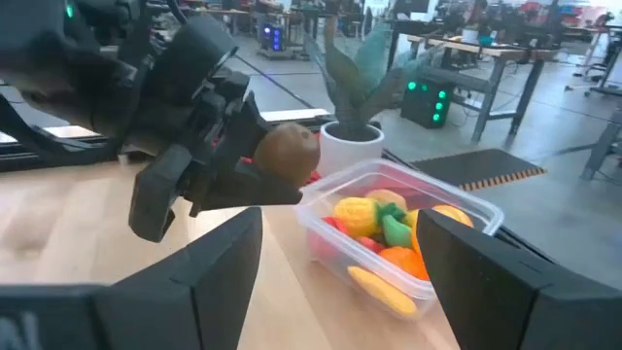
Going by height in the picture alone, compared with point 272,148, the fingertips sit lower.
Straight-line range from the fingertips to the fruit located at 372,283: 0.20 m.
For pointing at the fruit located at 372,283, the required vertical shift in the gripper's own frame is down.
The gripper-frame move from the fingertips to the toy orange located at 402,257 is 0.08 m to the right, 0.13 m down and 0.16 m forward.
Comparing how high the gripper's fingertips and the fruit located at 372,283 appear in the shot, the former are higher.
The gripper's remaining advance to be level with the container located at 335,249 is 0.16 m.
